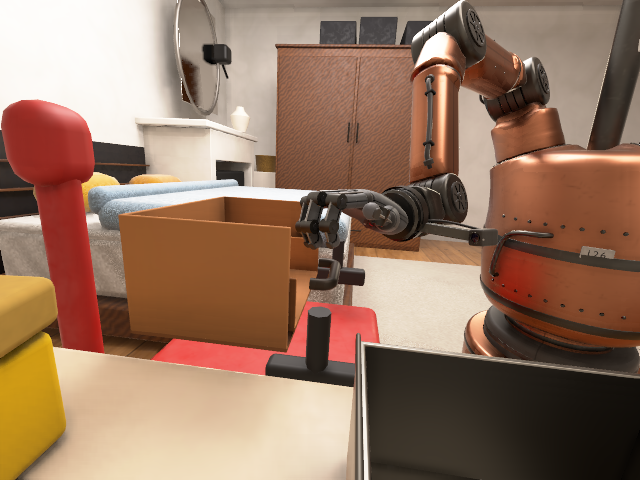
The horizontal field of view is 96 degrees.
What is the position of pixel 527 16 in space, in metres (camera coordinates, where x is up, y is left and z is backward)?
(2.738, -2.542, -3.546)

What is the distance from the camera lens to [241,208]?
0.35m

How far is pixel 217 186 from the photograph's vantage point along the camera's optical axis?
2.42 metres

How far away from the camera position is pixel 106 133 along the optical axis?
226.6 centimetres

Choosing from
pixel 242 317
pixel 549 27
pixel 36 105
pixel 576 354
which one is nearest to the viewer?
pixel 242 317

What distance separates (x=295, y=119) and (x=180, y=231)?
347.8cm

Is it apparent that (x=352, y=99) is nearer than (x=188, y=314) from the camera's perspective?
No

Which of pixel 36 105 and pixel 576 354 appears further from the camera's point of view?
pixel 576 354

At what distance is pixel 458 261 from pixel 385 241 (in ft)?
2.76

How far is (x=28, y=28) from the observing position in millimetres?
1690

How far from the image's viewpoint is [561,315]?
1.876 ft

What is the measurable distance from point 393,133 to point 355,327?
2944 millimetres

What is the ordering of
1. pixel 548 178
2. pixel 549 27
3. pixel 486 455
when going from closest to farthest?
1. pixel 486 455
2. pixel 548 178
3. pixel 549 27

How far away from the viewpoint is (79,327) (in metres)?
0.46

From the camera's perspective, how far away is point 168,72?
292.2 cm

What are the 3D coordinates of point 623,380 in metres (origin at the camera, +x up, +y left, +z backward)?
(-0.051, -0.110, -0.105)

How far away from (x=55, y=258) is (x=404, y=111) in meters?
3.40

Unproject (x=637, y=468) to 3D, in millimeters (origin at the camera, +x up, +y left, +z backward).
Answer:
(-85, -119, -108)

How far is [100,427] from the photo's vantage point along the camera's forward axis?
140mm

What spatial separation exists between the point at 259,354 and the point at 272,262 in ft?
1.84

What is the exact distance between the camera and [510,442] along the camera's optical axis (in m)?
0.12

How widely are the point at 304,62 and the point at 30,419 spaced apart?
372.4cm

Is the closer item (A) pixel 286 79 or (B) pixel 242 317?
(B) pixel 242 317
